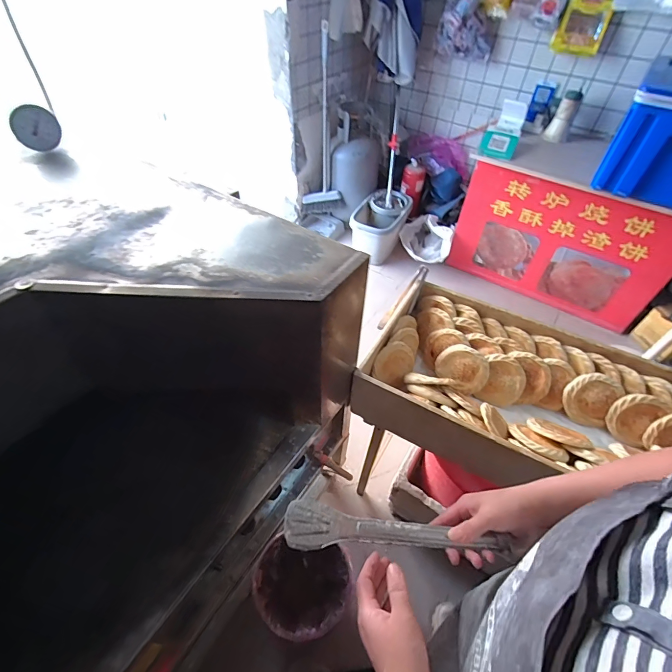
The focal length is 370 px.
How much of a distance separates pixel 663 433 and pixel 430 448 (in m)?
0.521

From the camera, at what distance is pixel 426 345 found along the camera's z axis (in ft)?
3.505

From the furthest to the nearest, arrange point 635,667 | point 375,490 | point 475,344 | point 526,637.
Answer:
point 375,490
point 475,344
point 526,637
point 635,667

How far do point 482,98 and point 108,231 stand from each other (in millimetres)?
2183

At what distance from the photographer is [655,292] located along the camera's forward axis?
1.704m

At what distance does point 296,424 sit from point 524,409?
1.942 feet

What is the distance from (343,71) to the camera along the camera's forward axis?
2.040m

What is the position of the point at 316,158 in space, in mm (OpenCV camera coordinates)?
(-114, -1041, 2177)

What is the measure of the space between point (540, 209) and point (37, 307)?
1.951 metres

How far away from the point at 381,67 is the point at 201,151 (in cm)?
107.8

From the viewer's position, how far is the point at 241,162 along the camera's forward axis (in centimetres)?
214.4

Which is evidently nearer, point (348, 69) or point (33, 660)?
point (33, 660)

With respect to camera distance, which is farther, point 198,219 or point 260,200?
point 260,200

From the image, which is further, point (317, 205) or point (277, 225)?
point (317, 205)

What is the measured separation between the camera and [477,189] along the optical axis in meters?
1.854

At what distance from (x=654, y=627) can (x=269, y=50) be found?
2185 mm

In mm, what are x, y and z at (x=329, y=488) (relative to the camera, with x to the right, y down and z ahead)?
(-22, 548, 1331)

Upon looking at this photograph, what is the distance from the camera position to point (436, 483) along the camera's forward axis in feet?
3.510

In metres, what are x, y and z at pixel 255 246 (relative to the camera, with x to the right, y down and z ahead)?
(-0.140, -0.156, 0.645)

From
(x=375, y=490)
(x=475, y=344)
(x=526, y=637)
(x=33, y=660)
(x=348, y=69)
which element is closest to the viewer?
(x=526, y=637)

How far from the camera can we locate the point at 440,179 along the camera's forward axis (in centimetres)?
223.1

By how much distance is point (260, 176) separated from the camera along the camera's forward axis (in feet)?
7.201

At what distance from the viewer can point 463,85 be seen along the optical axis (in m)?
2.041
